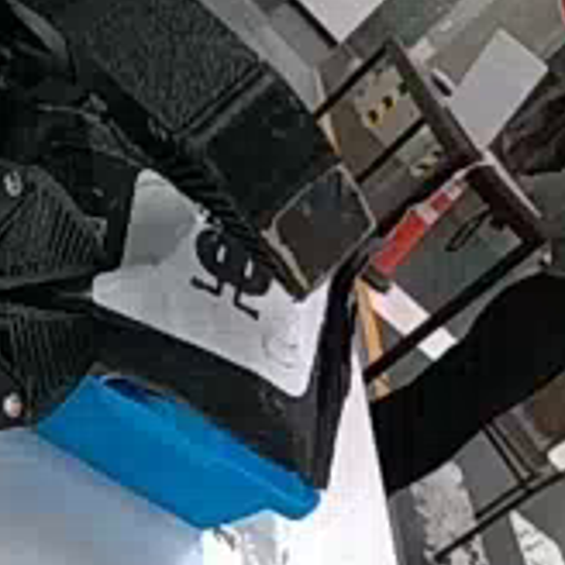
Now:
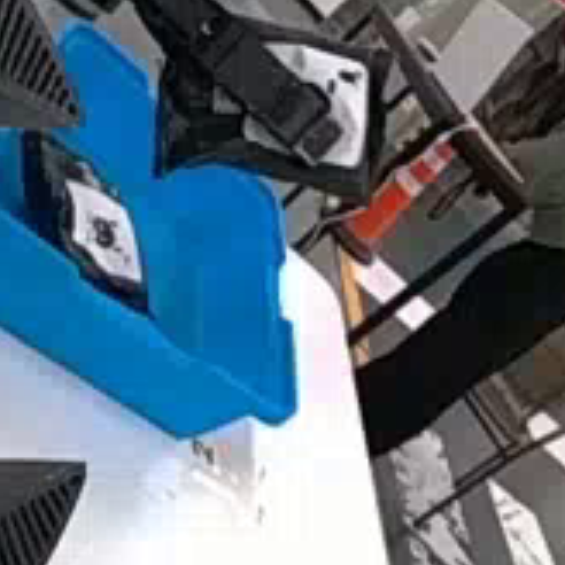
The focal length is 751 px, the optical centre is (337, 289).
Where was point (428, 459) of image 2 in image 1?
[449, 492]
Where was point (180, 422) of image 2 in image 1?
[204, 513]
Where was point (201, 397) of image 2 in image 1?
[225, 494]
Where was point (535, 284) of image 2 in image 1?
[553, 318]
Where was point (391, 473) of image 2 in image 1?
[410, 507]
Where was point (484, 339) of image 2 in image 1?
[503, 373]
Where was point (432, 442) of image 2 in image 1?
[452, 474]
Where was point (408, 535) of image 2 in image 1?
out of view
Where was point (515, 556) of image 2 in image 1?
out of view
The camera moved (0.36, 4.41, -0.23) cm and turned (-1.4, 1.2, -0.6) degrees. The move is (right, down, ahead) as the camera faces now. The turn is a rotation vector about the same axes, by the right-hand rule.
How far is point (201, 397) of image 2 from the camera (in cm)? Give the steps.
In image 1: (225, 494)
Lens distortion: small
Corrected for the turn = (225, 494) rotated by (1.4, -1.2, 0.6) degrees = (208, 474)
Disparity in y = 474 − 397 = 77 px
Pixels from centre = 474 − 289 = 185 px
Depth = (focal length × move down − pixels from centre × move ahead) ÷ disparity = (751 × 4.41 − 185 × (-0.23)) ÷ 77 = (3311.91 − (-42.55)) ÷ 77 = 3354.46 ÷ 77 = 43.6 cm
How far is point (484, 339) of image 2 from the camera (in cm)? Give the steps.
In image 1: (503, 373)
Lens distortion: small
Corrected for the turn = (503, 373) rotated by (1.4, -1.2, 0.6) degrees = (485, 356)
Disparity in y = 356 − 339 = 17 px
Pixels from centre = 356 − 289 = 67 px
Depth = (focal length × move down − pixels from centre × move ahead) ÷ disparity = (751 × 4.41 − 67 × (-0.23)) ÷ 17 = (3311.91 − (-15.41)) ÷ 17 = 3327.32 ÷ 17 = 195.7 cm
